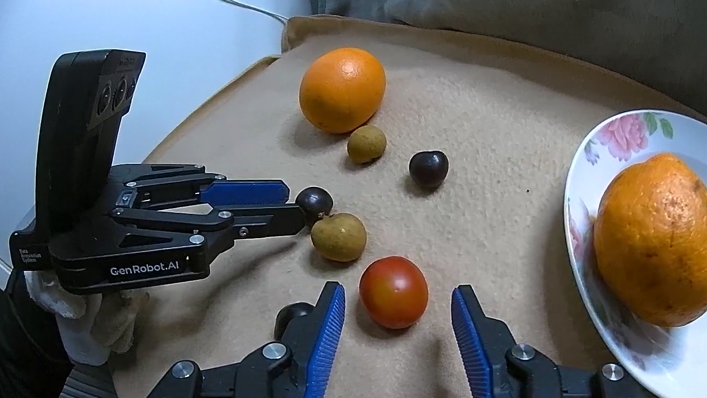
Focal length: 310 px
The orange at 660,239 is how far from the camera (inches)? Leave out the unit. 2.9
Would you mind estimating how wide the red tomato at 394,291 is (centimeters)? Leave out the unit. 3.3
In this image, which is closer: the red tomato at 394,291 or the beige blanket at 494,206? red tomato
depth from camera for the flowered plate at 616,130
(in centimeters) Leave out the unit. 14.7
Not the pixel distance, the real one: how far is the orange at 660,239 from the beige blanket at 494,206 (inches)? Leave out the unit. 4.0
